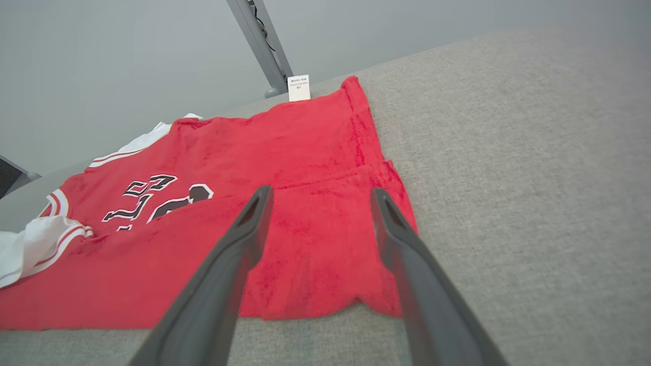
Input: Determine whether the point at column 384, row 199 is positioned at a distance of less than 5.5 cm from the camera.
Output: no
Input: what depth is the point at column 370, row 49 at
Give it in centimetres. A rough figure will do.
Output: 55 cm
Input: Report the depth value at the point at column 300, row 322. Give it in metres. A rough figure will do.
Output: 0.14 m
